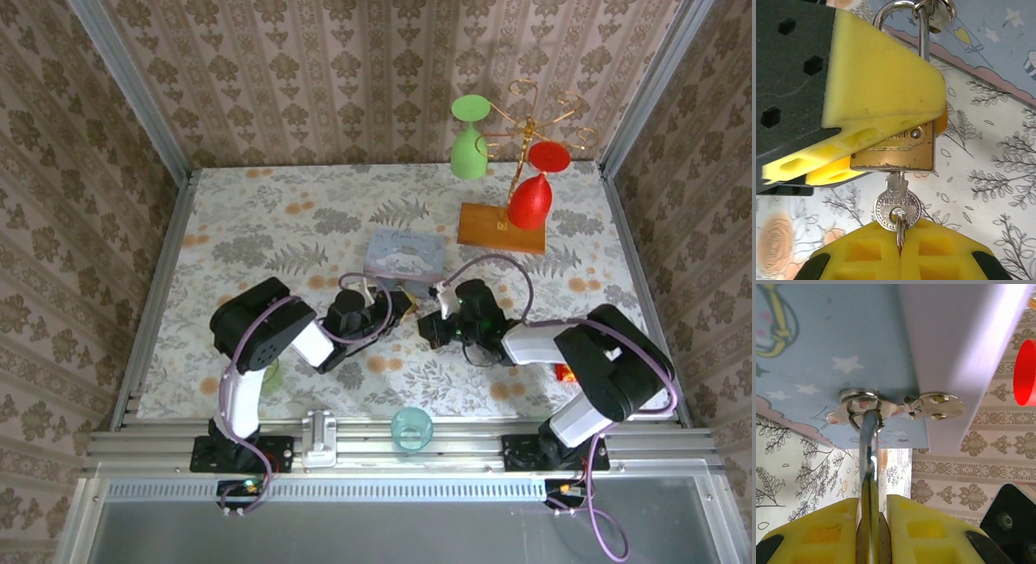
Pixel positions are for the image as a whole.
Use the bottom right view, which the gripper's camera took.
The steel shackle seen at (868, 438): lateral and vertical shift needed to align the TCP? left: 2 mm, up: 38 mm
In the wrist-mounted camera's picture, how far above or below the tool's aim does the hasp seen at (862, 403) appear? up: 47 mm
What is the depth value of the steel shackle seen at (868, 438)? around 70 mm
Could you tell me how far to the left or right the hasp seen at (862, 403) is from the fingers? left: 4 mm
